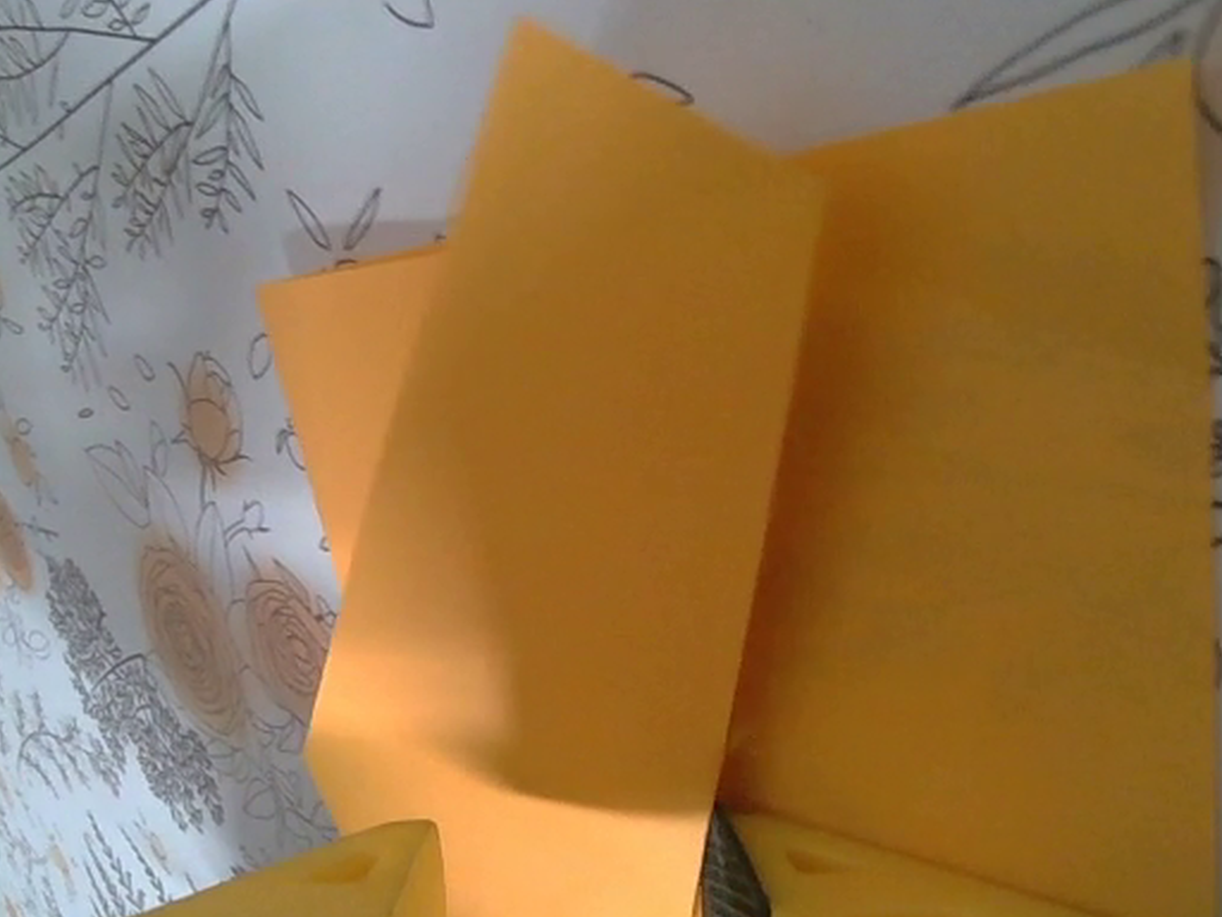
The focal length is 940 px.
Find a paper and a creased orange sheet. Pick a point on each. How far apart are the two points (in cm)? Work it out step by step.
Paper: at (977, 684), depth ≈ 7.0 cm
Creased orange sheet: at (538, 660), depth ≈ 9.9 cm
Offset across the image ≈ 3.4 cm
Depth offset = 9.9 - 7.0 = 2.9 cm
Total distance = √(offset across the image² + depth offset²) = √(3.4² + 2.9²) = 4.5 cm
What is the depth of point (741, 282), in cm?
7.2
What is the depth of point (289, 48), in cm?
10.4
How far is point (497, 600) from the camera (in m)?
0.10
